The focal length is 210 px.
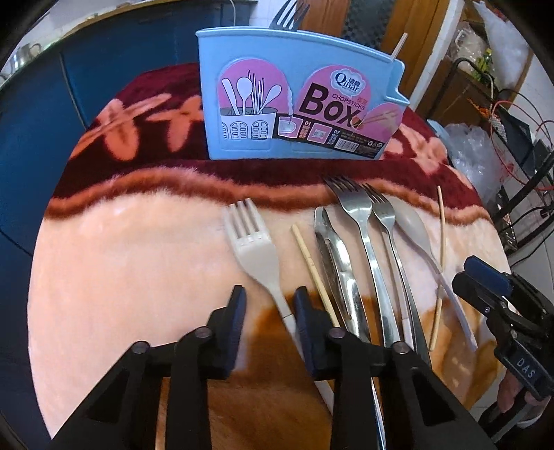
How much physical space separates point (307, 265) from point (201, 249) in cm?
7.0

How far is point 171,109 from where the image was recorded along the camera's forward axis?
211 millimetres

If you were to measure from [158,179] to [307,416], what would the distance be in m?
0.204

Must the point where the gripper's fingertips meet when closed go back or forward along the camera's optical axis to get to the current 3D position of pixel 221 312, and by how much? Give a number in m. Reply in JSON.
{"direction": "back", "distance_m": 0.036}

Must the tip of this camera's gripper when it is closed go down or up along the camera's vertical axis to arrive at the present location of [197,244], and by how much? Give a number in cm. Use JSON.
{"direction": "up", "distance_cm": 3.0}

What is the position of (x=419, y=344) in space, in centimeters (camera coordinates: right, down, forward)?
(10.6, 7.7, 11.2)

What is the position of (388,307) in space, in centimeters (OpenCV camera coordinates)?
(7.7, 4.7, 12.1)

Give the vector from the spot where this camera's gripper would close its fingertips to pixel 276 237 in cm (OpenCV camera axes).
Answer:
(0.3, -3.4, 1.2)

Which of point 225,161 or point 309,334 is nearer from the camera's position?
point 309,334

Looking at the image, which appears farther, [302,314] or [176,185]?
[176,185]

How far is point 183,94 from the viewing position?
0.231 metres

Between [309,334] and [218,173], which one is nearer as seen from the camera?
[309,334]

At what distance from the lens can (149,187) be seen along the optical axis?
6.00 inches

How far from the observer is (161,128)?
192 millimetres

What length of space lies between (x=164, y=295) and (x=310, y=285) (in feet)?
0.301

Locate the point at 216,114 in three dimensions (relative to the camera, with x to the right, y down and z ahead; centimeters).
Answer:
(-4.3, -9.4, 14.0)

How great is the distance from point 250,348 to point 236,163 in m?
0.142

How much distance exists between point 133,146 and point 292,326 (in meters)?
0.225

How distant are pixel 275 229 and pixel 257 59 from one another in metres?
0.120

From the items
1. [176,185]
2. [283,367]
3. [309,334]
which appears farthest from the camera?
[176,185]

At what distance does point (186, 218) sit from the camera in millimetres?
143

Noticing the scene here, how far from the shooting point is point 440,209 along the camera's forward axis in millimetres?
179

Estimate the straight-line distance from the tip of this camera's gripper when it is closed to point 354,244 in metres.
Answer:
0.069

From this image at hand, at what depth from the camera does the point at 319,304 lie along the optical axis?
0.126 meters

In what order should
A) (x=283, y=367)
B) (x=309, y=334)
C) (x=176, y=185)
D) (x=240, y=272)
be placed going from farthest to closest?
(x=176, y=185) → (x=240, y=272) → (x=283, y=367) → (x=309, y=334)

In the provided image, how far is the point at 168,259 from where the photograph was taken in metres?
0.128

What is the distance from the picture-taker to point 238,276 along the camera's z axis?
0.128 metres
